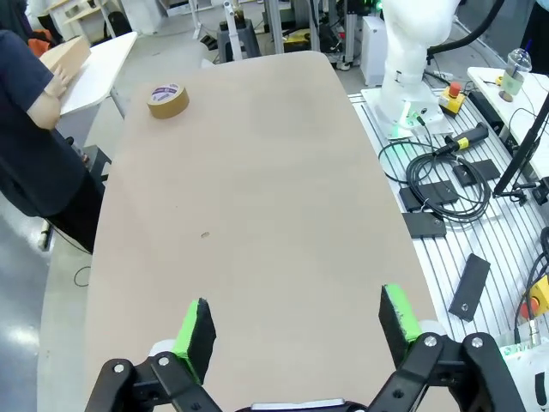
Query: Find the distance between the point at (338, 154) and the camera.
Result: About 62.2 centimeters
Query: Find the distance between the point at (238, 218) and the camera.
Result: About 55.8 centimeters
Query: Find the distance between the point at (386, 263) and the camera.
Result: About 48.2 centimeters
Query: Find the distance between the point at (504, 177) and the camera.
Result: About 55.3 centimeters
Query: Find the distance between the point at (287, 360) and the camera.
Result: About 41.7 centimeters
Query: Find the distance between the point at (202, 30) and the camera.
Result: About 320.4 centimeters
